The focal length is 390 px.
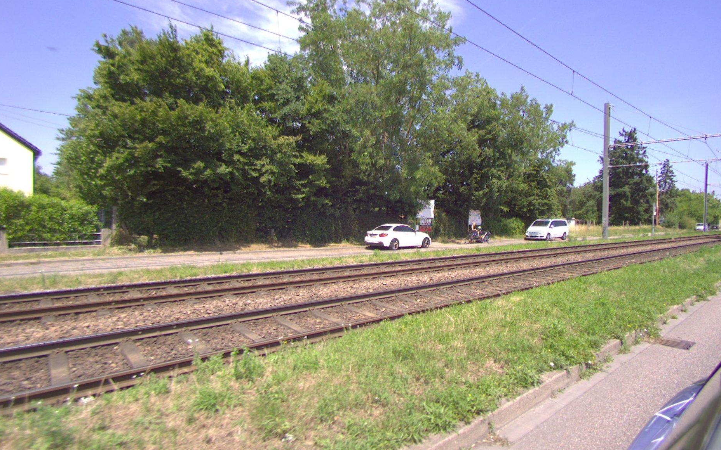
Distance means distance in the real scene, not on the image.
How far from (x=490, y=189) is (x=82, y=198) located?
27.3 m

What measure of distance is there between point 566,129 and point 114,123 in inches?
1456

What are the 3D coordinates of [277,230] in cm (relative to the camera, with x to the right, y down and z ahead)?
(-454, 28, 2115)

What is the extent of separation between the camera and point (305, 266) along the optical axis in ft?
39.6

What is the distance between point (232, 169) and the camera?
17.6 m

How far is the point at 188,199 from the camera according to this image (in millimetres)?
17568

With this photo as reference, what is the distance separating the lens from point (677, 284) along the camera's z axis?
26.9ft

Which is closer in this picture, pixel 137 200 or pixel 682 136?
pixel 137 200

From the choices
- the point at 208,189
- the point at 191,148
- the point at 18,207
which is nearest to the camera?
the point at 18,207

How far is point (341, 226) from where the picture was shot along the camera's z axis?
23506mm

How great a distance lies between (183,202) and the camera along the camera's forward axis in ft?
56.9

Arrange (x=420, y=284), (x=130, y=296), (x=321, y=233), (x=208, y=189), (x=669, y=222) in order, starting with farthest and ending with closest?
(x=669, y=222), (x=321, y=233), (x=208, y=189), (x=420, y=284), (x=130, y=296)

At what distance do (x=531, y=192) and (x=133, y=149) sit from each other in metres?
34.2

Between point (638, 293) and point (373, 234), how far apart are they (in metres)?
15.1

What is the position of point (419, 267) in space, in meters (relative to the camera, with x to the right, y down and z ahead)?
(1.83, 1.26, 11.88)

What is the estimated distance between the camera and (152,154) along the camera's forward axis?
1513 centimetres

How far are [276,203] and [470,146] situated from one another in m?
13.4

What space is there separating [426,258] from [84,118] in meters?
14.4

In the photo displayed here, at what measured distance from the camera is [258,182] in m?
19.2

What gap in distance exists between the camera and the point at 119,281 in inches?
350

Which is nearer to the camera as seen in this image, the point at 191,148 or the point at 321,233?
the point at 191,148

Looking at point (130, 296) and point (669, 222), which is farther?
point (669, 222)

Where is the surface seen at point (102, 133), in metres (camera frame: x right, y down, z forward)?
(-10.28, -3.53, 15.28)
